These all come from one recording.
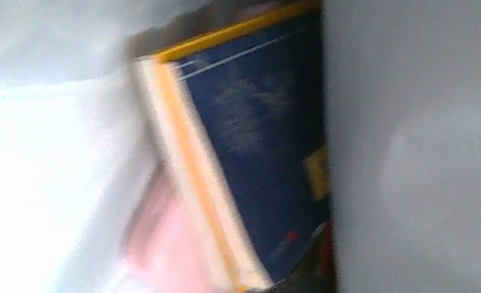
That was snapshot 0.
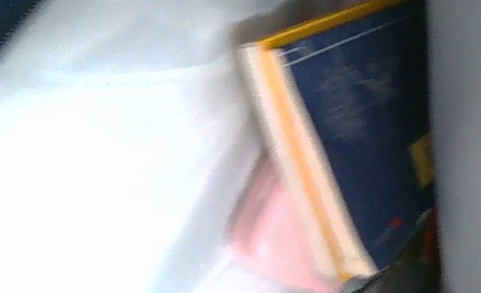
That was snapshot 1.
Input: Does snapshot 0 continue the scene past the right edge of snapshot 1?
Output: Yes
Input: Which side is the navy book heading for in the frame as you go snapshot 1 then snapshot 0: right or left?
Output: Left
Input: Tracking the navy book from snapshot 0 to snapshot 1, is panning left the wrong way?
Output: Yes
